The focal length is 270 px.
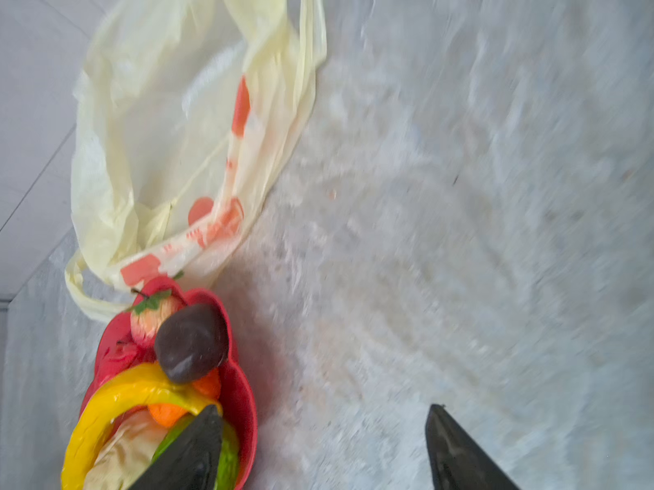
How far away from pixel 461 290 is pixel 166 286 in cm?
27.0

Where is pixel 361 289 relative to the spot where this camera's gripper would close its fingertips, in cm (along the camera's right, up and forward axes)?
(2.9, 1.9, 14.0)

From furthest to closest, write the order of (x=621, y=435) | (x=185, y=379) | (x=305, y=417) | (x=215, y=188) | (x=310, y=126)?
(x=215, y=188)
(x=310, y=126)
(x=305, y=417)
(x=185, y=379)
(x=621, y=435)

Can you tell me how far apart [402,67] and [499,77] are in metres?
0.083

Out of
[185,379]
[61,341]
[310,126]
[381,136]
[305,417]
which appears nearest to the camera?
[185,379]

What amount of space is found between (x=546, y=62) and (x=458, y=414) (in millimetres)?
240

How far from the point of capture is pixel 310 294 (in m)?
0.254

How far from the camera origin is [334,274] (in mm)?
247

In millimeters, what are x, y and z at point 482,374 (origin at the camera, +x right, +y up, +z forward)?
(104, -81, 181)

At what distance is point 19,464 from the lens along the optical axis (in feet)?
1.485

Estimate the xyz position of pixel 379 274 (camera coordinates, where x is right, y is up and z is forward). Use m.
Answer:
(0.043, -0.024, 0.228)

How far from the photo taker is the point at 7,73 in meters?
0.359

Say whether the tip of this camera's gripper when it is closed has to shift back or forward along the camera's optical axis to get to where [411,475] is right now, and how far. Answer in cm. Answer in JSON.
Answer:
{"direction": "forward", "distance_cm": 9.3}

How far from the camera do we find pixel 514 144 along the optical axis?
20.3 centimetres

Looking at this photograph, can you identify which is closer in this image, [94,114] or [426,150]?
[426,150]

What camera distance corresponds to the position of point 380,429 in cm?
20.2

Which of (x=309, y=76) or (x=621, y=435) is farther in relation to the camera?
(x=309, y=76)

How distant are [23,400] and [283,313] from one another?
0.618m

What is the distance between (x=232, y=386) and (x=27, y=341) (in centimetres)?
61.7

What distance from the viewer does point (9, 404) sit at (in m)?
0.522

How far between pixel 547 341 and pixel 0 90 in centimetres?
65.2

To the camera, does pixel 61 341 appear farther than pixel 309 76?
Yes

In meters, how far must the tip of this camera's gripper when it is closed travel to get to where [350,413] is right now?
0.142

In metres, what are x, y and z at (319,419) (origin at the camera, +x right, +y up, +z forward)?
(-0.007, -0.138, 0.225)

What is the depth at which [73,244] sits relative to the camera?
51.9cm

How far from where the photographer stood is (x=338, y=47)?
0.302 meters

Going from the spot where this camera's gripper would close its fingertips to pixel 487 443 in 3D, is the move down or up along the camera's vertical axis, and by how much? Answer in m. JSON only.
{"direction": "down", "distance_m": 0.063}
